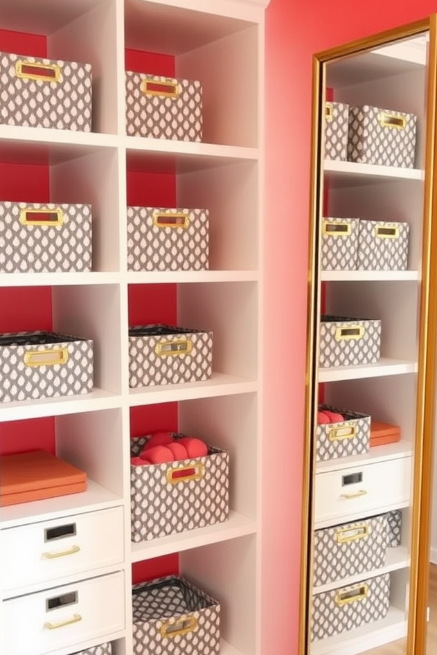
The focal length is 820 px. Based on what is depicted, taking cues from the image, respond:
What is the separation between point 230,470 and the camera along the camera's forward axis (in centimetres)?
282

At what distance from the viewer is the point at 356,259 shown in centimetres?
217

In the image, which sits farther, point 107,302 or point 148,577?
point 148,577

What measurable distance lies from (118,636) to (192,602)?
51 cm

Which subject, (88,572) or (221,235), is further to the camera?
(221,235)

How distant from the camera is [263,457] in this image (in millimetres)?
2691

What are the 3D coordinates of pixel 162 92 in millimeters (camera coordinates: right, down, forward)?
(-168, -704, 2473)

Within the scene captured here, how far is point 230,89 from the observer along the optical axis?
2.70 meters

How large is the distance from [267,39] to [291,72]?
0.17 m

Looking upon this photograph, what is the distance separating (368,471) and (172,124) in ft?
3.88

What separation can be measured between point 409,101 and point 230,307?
990 mm

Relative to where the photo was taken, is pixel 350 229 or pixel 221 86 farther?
pixel 221 86

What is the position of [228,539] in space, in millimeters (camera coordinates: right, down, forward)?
(36, 728, 2787)

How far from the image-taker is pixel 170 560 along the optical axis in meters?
3.09

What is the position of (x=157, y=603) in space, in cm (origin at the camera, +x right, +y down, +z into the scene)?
(-21, 96, 283)

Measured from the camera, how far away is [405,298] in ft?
6.71

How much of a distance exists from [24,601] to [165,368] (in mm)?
794

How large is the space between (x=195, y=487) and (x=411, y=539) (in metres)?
0.82

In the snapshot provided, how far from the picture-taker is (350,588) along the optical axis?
7.33 ft

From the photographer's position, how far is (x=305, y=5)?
2.42 m

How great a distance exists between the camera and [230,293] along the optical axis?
2.75m
